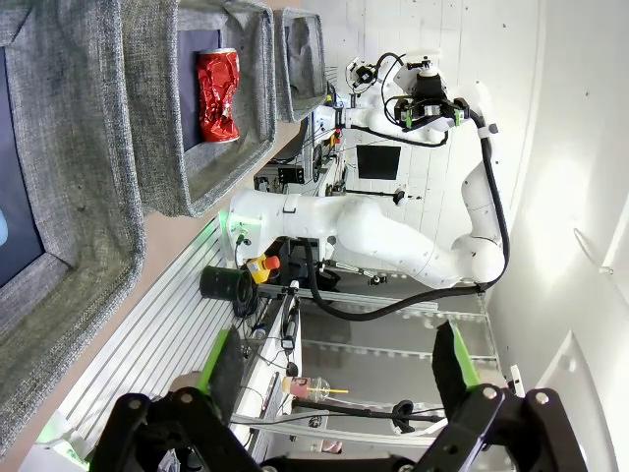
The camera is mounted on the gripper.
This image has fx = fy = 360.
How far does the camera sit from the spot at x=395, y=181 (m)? About 3.233 meters.
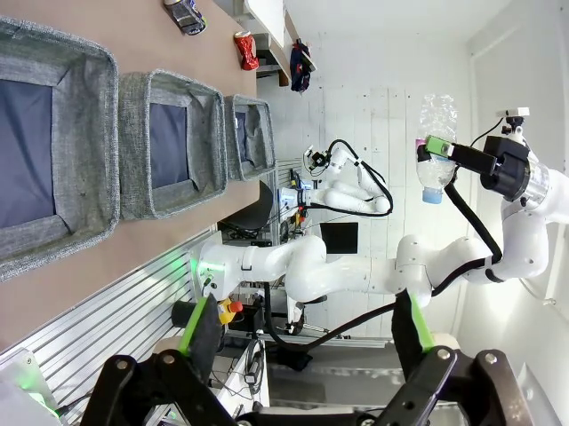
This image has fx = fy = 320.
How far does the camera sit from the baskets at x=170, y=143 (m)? About 0.585 meters.
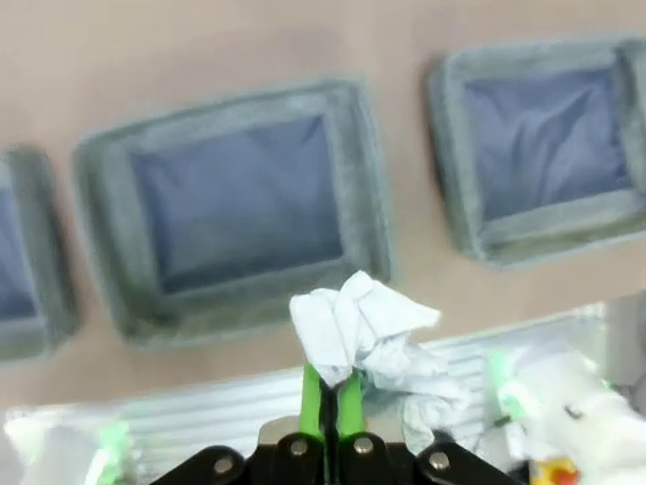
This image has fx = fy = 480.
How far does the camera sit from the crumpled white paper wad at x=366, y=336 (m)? About 0.137 meters.
